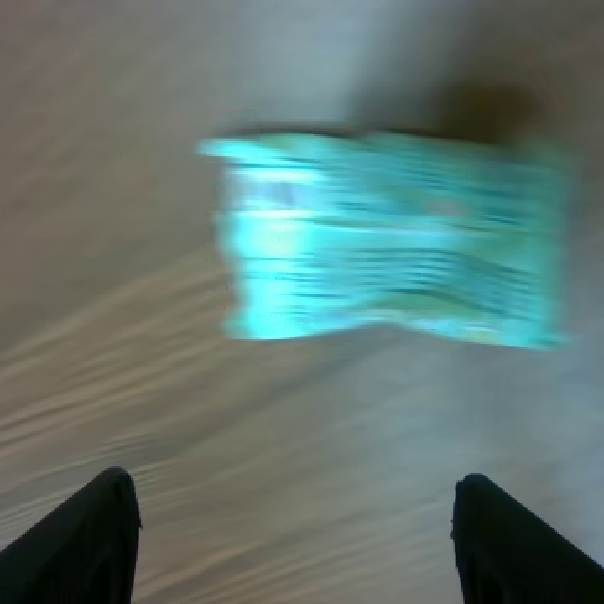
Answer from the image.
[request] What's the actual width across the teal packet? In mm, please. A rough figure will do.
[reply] 67 mm
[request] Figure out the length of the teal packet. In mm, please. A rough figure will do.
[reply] 133 mm
